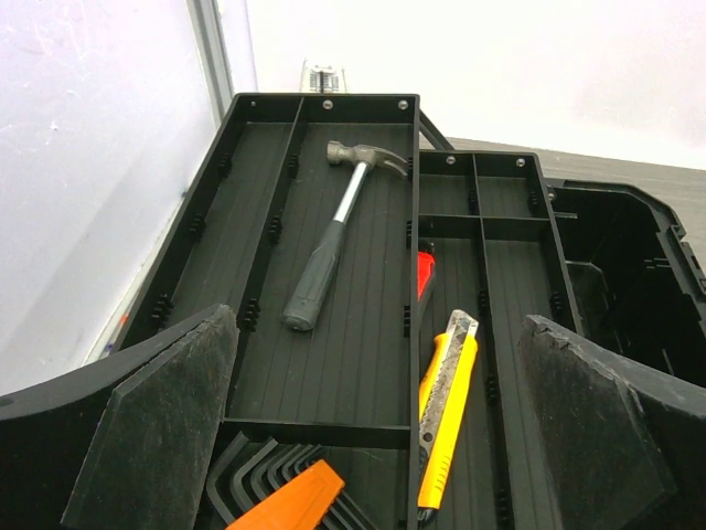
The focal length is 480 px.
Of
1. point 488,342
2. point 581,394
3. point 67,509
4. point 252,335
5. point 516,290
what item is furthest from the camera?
point 516,290

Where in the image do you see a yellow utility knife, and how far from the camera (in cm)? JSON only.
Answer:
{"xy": [446, 409], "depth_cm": 27.9}

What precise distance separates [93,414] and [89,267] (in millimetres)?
475

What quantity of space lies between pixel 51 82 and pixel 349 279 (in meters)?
0.322

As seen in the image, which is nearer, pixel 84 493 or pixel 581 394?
pixel 84 493

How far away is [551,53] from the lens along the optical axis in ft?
1.996

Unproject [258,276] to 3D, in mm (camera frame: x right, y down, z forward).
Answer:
(-56, 7, 293)

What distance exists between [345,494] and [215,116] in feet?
2.116

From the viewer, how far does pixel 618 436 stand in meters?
0.083

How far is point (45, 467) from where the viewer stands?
0.225 feet

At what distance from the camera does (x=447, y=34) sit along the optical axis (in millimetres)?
619

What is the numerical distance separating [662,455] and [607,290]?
1.619 ft

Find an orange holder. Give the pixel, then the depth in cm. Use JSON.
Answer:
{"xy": [289, 501], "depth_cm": 20.5}

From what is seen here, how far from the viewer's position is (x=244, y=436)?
223 millimetres

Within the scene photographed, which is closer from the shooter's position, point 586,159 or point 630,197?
point 630,197

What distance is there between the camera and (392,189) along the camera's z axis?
1.142 feet

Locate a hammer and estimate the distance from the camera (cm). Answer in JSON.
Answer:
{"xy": [333, 236], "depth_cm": 30.6}

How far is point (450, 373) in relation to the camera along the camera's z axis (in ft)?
0.958

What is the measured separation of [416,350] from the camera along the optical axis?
0.244 meters

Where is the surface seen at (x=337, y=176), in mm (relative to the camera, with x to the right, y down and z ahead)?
(-11, -67, 363)
